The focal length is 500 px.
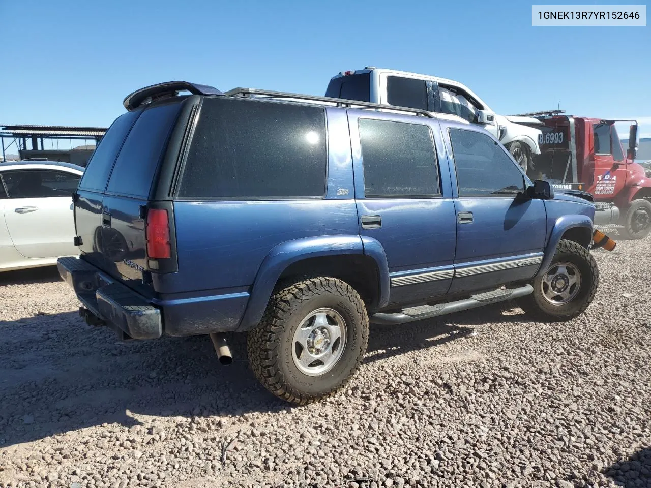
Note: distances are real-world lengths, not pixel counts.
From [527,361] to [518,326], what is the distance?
3.16ft

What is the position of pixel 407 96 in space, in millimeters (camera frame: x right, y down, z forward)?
(1284, -2301, 7805)

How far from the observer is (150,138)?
10.1 feet

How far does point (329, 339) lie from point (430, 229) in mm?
1125

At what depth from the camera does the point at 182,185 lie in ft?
9.05

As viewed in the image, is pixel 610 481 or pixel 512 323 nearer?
pixel 610 481

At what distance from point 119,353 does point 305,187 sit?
2212 millimetres

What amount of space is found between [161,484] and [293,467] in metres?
0.66

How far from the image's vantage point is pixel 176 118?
2.87 metres

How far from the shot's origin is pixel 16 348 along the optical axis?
164 inches

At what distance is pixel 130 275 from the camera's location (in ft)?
9.96

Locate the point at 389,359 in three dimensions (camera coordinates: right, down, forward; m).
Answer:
(0.53, 0.94, 4.08)

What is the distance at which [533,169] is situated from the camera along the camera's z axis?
412 inches

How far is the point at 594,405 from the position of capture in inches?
129

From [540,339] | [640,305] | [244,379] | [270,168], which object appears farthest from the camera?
[640,305]

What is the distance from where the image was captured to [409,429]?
3.00 metres

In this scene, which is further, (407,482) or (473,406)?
(473,406)

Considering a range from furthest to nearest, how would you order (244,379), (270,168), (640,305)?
(640,305), (244,379), (270,168)

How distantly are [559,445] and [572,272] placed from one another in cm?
276

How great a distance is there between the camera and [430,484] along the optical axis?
2.50m

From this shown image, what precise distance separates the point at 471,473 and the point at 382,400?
2.86 feet

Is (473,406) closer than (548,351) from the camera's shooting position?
Yes

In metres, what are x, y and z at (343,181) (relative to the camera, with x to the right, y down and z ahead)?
(0.12, -0.42, 3.34)
